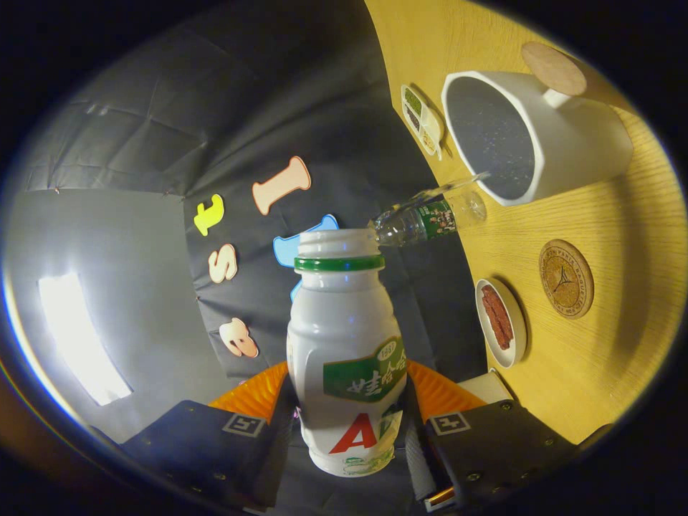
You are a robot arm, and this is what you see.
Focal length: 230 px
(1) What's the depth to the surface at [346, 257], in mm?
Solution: 88 mm
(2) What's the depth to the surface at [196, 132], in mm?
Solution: 688 mm
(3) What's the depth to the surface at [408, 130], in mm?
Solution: 721 mm
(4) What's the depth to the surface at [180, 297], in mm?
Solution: 1147 mm
